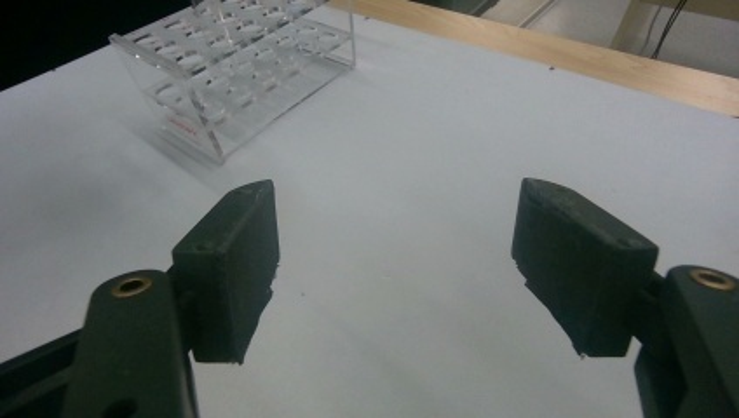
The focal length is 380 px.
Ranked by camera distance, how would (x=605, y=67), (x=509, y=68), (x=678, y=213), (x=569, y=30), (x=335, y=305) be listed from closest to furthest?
(x=335, y=305)
(x=678, y=213)
(x=509, y=68)
(x=605, y=67)
(x=569, y=30)

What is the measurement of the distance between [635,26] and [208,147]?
1505 mm

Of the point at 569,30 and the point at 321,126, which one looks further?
the point at 569,30

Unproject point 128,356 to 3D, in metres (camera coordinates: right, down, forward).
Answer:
(-0.034, 0.021, 0.053)

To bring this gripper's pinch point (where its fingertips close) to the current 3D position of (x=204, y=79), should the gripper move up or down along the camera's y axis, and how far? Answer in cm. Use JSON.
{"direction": "up", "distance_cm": 8.6}

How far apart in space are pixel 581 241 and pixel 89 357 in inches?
3.42

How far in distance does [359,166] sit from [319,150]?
34mm

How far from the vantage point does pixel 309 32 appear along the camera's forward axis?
1.065 ft

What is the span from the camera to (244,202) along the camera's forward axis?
8.7 centimetres

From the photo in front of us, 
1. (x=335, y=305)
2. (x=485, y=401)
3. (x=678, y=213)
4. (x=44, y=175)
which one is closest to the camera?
(x=485, y=401)

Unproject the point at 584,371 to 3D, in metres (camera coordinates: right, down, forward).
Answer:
(0.096, 0.073, 0.168)

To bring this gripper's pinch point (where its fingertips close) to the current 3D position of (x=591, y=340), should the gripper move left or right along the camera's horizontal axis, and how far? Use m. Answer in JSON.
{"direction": "right", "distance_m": 0.036}

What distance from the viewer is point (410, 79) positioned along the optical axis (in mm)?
326

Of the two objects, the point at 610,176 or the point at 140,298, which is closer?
the point at 140,298

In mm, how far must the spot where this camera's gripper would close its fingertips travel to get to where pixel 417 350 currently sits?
91

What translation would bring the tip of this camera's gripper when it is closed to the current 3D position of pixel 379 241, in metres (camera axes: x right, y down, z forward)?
(-0.003, 0.012, 0.108)

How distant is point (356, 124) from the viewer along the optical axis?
290mm

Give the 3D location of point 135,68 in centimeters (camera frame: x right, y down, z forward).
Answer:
(-16.2, -9.7, 26.0)

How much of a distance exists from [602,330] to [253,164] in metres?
0.238

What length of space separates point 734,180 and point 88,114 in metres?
0.478

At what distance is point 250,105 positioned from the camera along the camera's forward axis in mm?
273

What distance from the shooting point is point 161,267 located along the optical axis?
0.215 meters

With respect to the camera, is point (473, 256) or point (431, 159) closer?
point (473, 256)

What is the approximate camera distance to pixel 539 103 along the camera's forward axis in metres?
0.295

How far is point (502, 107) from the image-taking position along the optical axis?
0.965ft

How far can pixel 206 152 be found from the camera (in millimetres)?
272

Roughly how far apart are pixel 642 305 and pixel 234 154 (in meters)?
0.260
